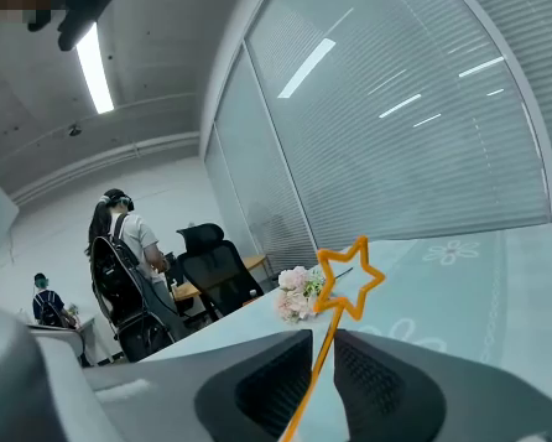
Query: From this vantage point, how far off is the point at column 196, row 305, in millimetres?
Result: Maybe 2901 millimetres.
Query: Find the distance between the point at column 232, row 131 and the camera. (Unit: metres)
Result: About 1.803 metres.
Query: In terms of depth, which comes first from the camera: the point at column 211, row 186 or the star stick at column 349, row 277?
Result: The star stick at column 349, row 277 is closest.
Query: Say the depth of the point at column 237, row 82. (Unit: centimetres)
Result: 146.8 centimetres.
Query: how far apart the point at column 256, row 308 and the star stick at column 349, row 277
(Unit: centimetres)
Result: It's about 30.2 centimetres.
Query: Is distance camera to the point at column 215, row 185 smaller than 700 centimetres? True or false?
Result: true
